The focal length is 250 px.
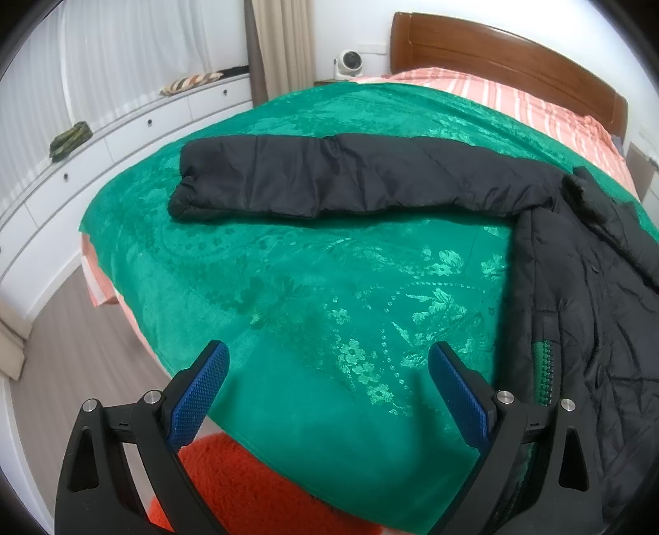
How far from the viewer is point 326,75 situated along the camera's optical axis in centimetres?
199.5

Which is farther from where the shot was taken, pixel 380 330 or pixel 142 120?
pixel 142 120

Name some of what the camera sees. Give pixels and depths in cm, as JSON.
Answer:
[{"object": "bedspread", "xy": [309, 288], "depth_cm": 20.8}, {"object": "orange fuzzy sleeve", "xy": [247, 486], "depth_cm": 11.8}]

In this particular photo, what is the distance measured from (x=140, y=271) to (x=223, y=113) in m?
2.087

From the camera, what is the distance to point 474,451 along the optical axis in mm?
115

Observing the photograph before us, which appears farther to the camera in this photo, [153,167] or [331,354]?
[153,167]

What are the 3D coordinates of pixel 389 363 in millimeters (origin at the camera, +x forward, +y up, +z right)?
(165, -59, 42)

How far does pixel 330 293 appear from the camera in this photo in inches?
8.03

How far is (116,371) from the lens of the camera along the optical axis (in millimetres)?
674

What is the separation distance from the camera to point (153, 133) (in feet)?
4.349

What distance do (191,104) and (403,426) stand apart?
2220 mm

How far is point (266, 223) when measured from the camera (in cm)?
26.5

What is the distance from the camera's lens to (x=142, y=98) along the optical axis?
1.349 metres

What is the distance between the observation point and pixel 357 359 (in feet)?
0.551

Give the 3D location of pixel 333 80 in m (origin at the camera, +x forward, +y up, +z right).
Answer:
(1.787, 1.723, 0.050)

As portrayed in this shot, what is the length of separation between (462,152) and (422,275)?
9.04 inches

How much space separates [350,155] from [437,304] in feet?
0.686

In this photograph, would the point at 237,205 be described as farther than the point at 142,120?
No
